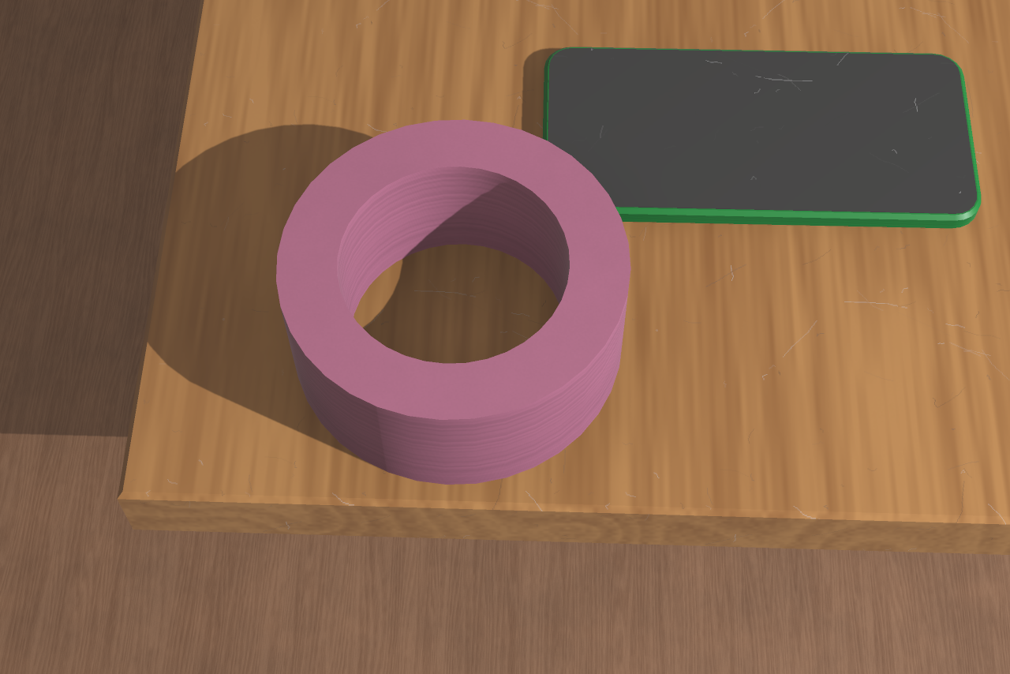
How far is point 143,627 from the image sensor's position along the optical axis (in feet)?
4.109

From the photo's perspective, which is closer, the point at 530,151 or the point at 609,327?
the point at 609,327

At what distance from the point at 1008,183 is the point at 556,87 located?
17.2 centimetres

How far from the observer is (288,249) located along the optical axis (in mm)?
526

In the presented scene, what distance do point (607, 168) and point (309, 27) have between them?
0.138 m

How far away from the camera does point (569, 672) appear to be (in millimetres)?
1232

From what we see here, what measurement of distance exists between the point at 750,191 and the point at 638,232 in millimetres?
43

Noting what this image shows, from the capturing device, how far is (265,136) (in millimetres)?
608

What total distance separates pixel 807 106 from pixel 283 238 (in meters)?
0.209

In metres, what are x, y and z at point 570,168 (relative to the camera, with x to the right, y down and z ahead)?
(0.022, -0.057, 0.541)

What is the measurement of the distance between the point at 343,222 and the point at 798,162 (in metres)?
0.174

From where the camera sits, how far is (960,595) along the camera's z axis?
1.261 meters

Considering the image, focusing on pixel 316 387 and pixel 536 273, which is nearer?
pixel 316 387

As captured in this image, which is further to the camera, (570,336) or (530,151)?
(530,151)

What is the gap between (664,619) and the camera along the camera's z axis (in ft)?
4.110

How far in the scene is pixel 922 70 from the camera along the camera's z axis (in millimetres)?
611

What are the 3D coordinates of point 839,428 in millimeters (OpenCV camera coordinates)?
(114, 31, 545)

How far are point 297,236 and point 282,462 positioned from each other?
0.077 metres

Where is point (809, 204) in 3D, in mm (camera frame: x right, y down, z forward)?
(111, -48, 581)

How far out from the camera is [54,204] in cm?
145.1

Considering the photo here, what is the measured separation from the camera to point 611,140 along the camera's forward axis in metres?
0.596
